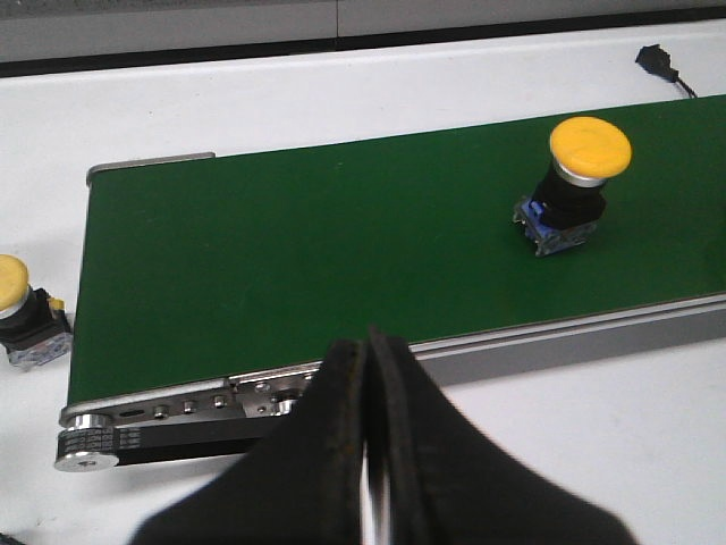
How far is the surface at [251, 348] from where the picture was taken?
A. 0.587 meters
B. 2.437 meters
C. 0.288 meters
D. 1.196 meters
C
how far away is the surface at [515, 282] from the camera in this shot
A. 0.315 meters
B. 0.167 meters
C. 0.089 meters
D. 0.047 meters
A
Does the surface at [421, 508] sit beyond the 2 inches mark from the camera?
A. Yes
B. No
A
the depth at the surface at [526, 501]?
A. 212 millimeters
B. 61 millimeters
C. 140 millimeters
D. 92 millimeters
B
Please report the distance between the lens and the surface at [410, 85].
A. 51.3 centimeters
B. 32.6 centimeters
A
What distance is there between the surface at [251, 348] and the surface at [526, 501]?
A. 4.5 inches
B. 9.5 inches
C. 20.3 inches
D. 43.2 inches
B
